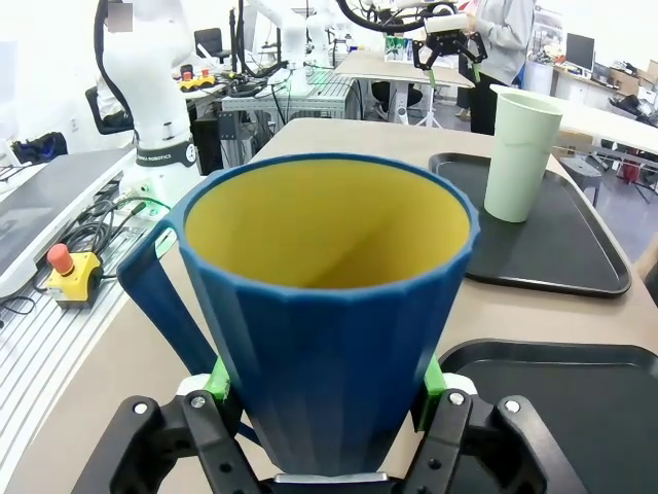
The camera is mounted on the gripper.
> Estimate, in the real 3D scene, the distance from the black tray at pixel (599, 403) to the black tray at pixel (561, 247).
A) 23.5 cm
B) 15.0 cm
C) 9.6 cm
A
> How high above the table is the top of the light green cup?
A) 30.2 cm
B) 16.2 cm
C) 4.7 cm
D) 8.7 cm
B
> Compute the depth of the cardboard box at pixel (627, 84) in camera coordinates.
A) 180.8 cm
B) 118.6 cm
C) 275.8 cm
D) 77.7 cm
C
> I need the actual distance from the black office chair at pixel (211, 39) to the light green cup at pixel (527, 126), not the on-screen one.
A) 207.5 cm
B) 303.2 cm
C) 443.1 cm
C
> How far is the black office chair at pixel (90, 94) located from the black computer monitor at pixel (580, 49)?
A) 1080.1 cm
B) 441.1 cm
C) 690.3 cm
B
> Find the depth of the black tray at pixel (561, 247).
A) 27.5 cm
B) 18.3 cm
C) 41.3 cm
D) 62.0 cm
C
